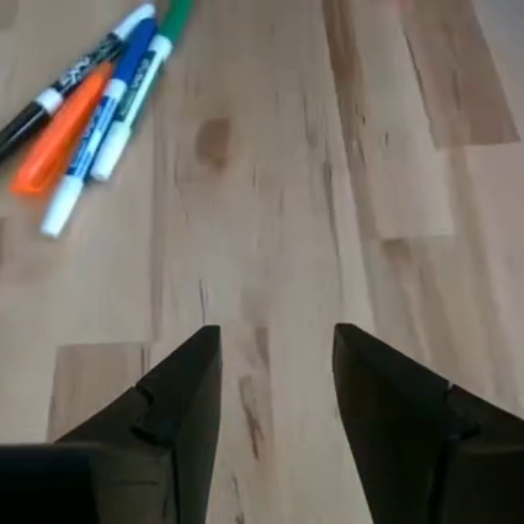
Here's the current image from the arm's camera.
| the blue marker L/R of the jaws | left |
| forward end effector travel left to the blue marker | 11.7 cm |
